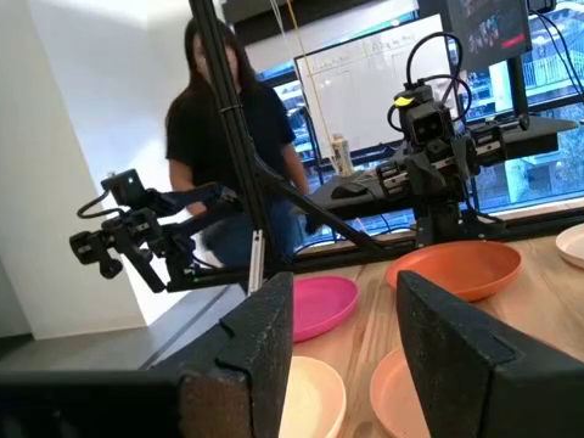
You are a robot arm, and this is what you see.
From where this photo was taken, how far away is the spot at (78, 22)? 273.5 cm
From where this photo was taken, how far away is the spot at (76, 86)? 268.7 cm
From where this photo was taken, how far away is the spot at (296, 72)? 321.6 cm
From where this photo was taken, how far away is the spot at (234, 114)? 77.7 cm
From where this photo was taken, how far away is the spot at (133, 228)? 82.2 cm
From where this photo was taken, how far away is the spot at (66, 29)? 266.2 cm
